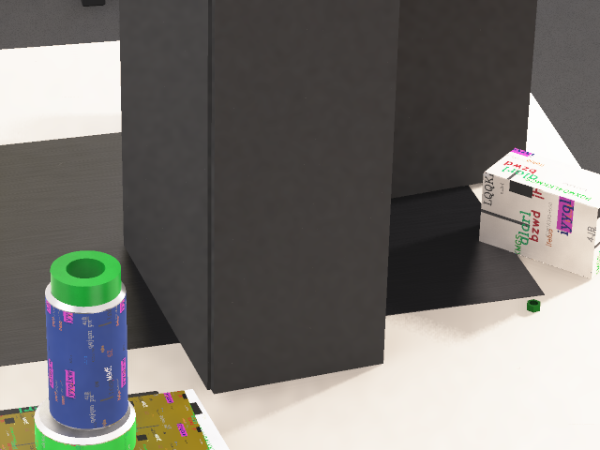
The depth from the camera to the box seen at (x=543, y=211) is two hundred thirty-eight centimetres.
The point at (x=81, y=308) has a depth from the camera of one hundred ninety-two centimetres.
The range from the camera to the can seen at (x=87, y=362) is one hundred ninety-four centimetres.
